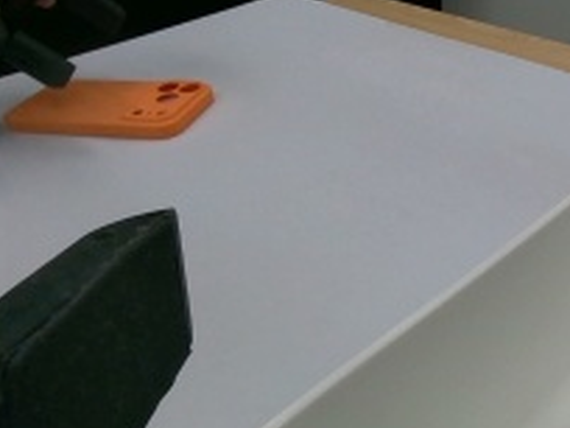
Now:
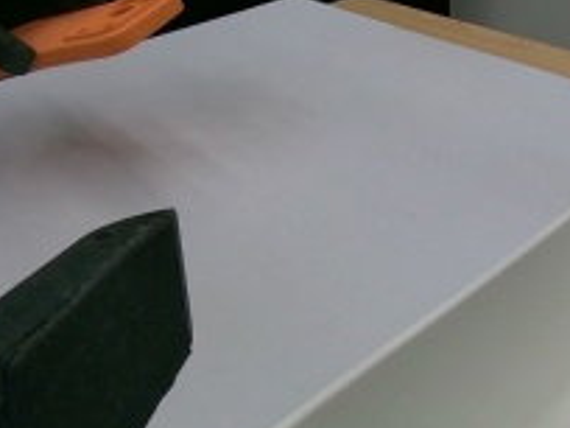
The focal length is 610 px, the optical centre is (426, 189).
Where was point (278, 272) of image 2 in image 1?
[270, 270]
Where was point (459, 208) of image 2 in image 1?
[453, 202]
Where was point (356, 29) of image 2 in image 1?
[347, 24]
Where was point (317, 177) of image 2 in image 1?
[309, 174]
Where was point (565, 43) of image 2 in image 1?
[559, 37]
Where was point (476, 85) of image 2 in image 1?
[469, 79]
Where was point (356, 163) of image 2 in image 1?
[348, 159]
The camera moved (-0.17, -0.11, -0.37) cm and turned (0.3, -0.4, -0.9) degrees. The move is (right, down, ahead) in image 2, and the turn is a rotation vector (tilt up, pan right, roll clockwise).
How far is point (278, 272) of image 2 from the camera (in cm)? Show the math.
Same point in image 1: (270, 270)
Lens distortion: small
Corrected for the turn = (270, 270) rotated by (-0.3, 0.4, 0.9) degrees = (273, 271)
Parallax in x = 273 − 278 = -5 px, too small to triangulate
Estimated depth ≈ 31.7 cm
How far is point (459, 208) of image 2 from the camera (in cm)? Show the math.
Same point in image 1: (453, 202)
Lens distortion: small
Corrected for the turn = (453, 202) rotated by (-0.3, 0.4, 0.9) degrees = (457, 206)
Parallax in x = 457 − 459 = -2 px, too small to triangulate
Estimated depth ≈ 35.8 cm
